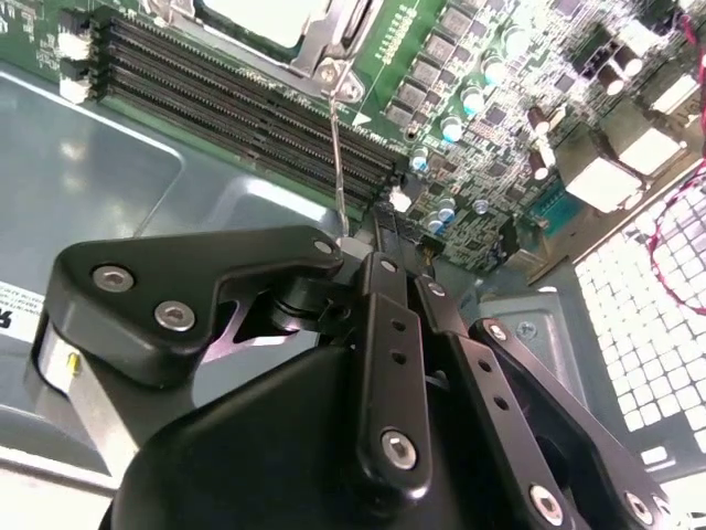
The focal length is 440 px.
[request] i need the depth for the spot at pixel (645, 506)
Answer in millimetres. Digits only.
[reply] 77
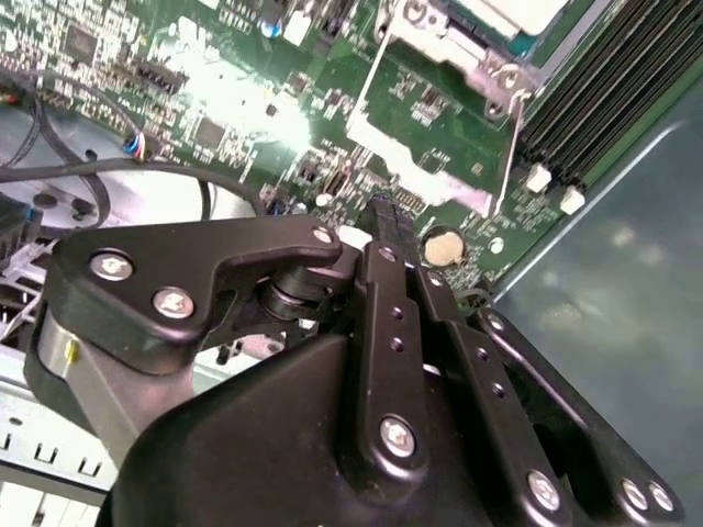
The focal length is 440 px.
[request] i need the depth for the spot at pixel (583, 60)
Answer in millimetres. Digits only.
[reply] 172
